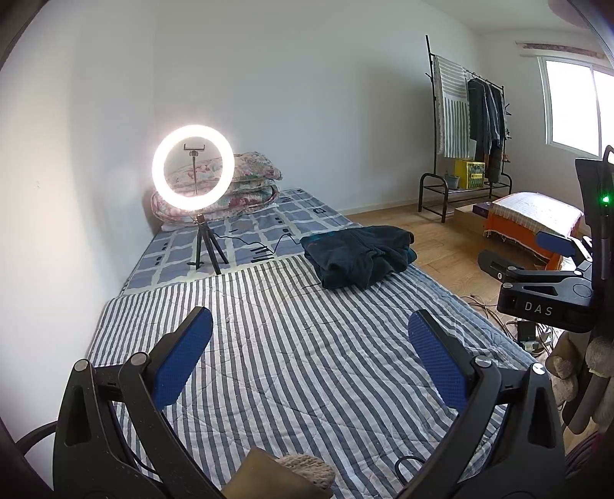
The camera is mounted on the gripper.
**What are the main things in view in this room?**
Bed, ring light, folded bedding, dark garment, clothes rack, window, gripper

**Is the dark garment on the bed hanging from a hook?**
No

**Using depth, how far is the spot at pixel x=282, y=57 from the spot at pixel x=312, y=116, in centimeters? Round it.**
56cm

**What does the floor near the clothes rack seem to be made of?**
Wood or wood-look boards

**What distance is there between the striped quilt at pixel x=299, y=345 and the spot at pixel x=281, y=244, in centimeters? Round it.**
52cm

